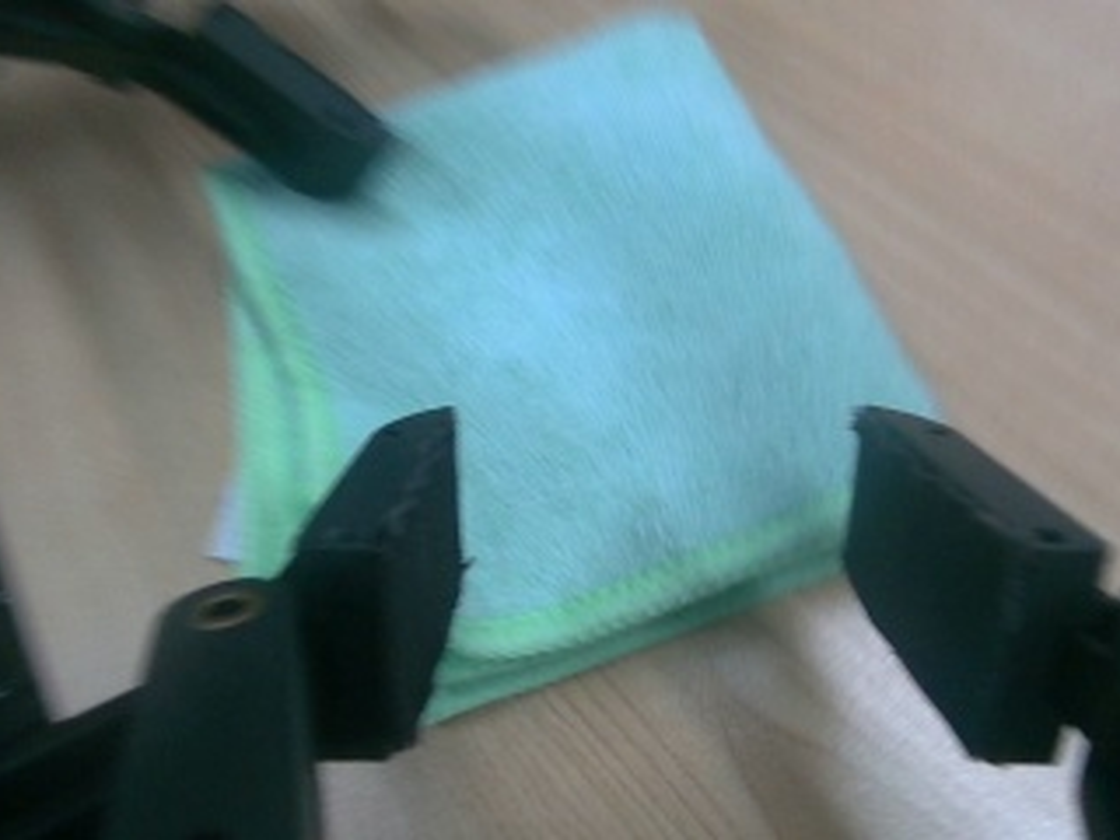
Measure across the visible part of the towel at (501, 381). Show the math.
Physical size ≈ 14.1 cm
Endpoints: (240, 480), (846, 252)
Size in pixels = √((846 − 240)² + (480 − 252)²) = 647 px
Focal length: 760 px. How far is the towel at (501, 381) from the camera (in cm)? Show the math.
Depth = focal length × physical size ÷ size in pixels = 760 × 14.1 ÷ 647 = 16.6 cm
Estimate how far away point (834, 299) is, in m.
0.164
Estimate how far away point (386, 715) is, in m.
0.071
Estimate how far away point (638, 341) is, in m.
0.166
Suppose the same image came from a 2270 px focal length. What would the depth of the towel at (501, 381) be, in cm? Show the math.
Depth = focal length × physical size ÷ size in pixels = 2270 × 14.1 ÷ 647 = 49.5 cm
